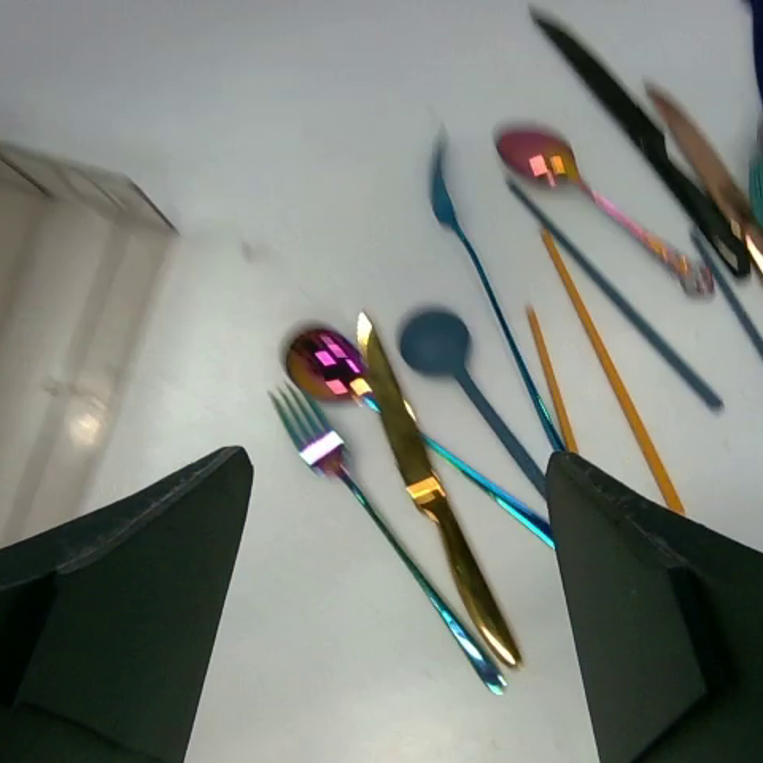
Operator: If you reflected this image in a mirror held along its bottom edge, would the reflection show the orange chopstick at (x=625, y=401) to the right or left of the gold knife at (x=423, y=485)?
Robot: Right
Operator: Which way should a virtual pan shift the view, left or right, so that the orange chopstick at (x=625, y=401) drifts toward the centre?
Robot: Right
